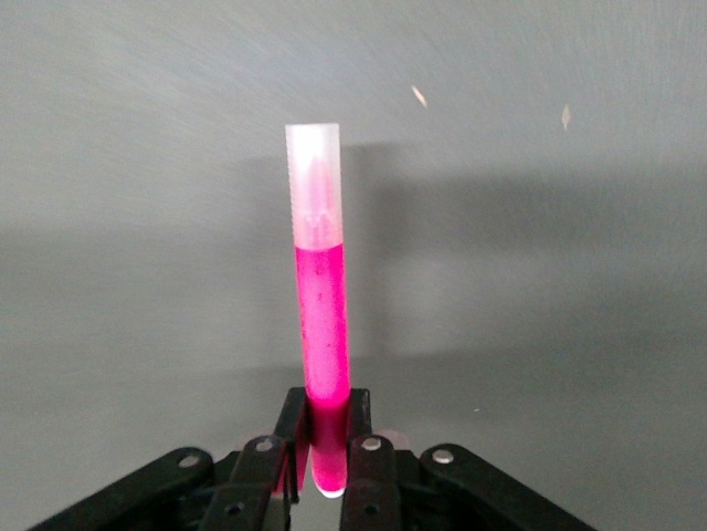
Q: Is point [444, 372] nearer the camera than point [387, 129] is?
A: No
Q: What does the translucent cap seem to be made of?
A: The cap seems to be made of plastic.
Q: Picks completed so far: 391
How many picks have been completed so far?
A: So far, 391 picks have been completed.
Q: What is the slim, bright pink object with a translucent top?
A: It looks like a pink marker or highlighter with its cap on.
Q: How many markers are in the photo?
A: Just one
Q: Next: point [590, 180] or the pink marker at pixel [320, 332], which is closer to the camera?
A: Of point [590, 180] and the pink marker at pixel [320, 332], the shallower in depth is the pink marker at pixel [320, 332].
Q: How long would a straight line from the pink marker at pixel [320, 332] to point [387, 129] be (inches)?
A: In the real scene, the pink marker at pixel [320, 332] and point [387, 129] are separated by 3.2 inches, point to point.
